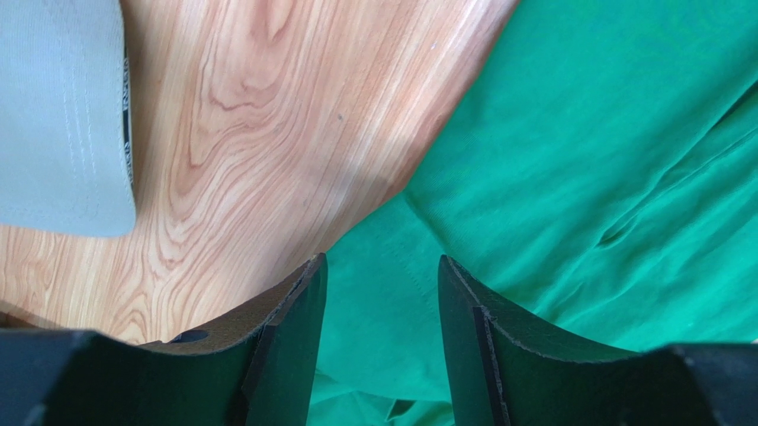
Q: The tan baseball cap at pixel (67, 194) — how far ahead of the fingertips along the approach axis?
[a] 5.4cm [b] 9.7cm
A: a
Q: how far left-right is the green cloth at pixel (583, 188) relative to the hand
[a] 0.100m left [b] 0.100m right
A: b
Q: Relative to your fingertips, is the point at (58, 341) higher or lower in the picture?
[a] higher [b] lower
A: b
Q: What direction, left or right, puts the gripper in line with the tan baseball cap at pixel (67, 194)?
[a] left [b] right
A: a
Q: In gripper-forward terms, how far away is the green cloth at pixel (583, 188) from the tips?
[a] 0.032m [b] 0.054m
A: b
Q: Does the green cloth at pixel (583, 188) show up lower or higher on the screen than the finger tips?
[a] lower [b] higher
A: b
